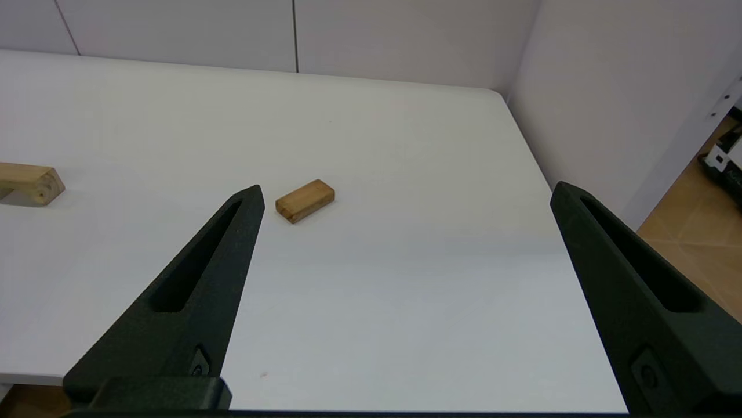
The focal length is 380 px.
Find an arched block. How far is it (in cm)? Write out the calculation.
Location: (31, 183)
Opposite edges: (30, 197), (33, 165)
Span in pixels = √((33 − 30)² + (197 − 165)²) = 32 px
Real span ≈ 3.2 cm
Distance from the camera = focal length × real span ÷ span in pixels = 380 × 3.2 ÷ 32 = 38.0 cm
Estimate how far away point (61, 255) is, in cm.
33.0
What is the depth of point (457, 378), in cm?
27.0
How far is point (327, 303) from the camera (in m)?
0.31
